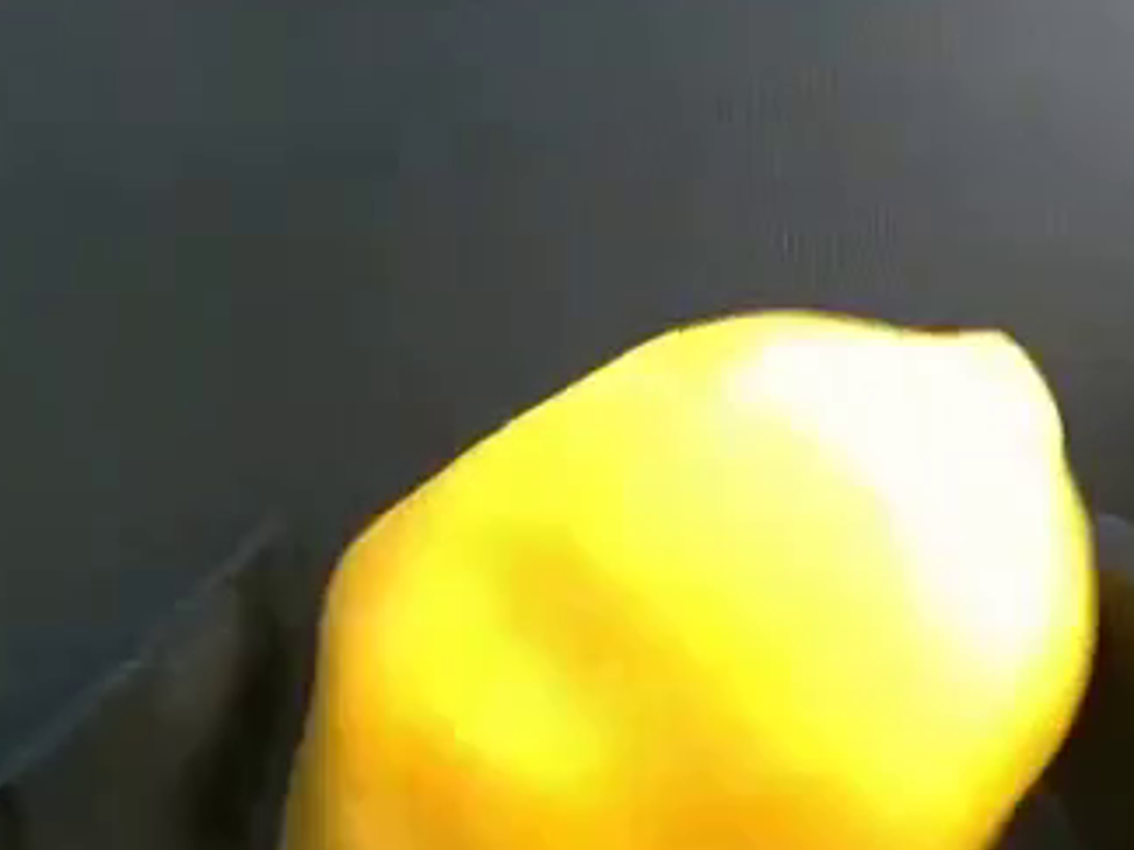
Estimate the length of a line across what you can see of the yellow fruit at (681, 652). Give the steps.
Physical span ≈ 5.8 cm
Edges: (323, 652), (1086, 652)
Span in pixels = 1086 - 323 = 763 px
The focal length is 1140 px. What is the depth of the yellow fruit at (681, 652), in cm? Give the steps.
Depth = focal length × physical span / span in pixels = 1140 × 5.8 / 763 = 8.7 cm
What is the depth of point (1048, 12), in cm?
16.9
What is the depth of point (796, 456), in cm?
8.3
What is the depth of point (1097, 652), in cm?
8.7
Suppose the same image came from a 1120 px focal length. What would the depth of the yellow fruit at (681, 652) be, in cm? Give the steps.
Depth = focal length × physical span / span in pixels = 1120 × 5.8 / 763 = 8.5 cm
